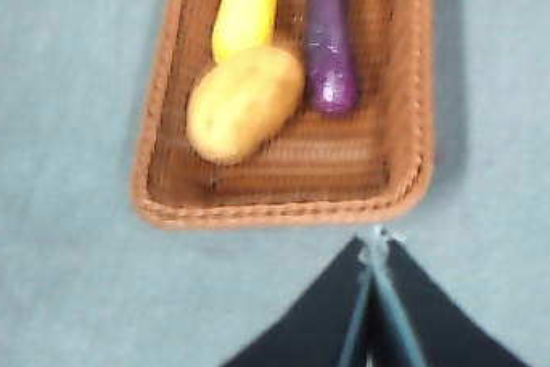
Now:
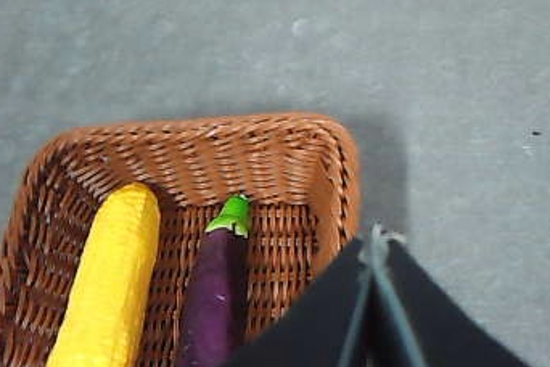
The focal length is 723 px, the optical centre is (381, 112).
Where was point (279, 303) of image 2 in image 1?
[369, 12]
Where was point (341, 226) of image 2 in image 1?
out of view
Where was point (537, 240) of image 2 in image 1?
out of view
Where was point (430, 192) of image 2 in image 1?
out of view
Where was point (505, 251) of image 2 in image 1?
out of view
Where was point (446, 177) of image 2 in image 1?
out of view
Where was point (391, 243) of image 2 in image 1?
on the gripper
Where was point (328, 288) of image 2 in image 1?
on the gripper
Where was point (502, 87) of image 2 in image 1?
out of view
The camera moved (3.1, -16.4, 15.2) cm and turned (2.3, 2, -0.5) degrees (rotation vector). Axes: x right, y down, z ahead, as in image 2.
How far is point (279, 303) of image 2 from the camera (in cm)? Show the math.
In image 1: (369, 12)
Lens distortion: small
Corrected for the turn = (369, 12) rotated by (-2.3, -2, 0.5) degrees = (345, 41)
Disparity in y = 41 − 303 = -262 px
Pixels from centre = 41 − 112 = -71 px
Depth = (focal length × move down − pixels from centre × move ahead) / disparity = (723 × (-16.4) − (-71) × 15.2) / (-262) = (-11857.2 − (-1079.2)) / (-262) = -10778 / (-262) = 41.1 cm
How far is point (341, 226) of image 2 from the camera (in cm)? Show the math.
In image 1: out of view, so can't triangulate
Estimated depth ≈ 38.2 cm
